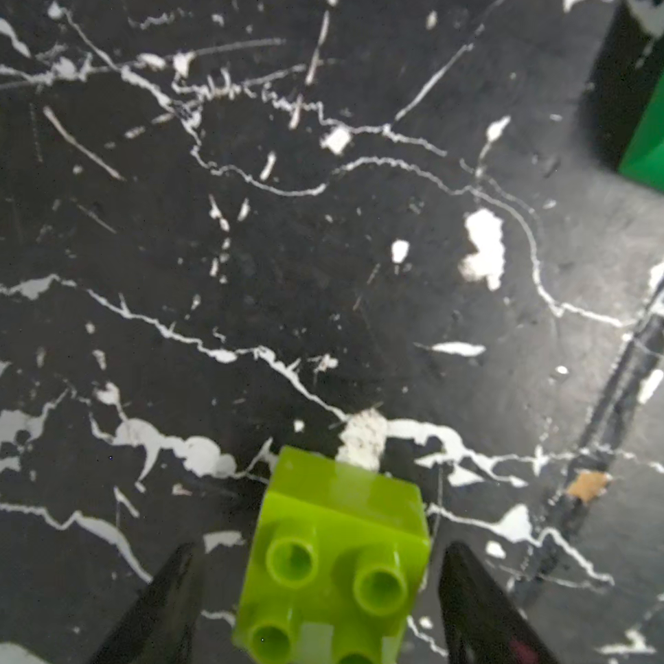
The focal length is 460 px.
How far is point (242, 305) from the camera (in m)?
0.099
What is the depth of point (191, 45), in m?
0.091
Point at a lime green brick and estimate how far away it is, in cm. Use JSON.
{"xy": [342, 544], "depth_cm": 8.3}
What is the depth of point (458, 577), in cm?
8.6
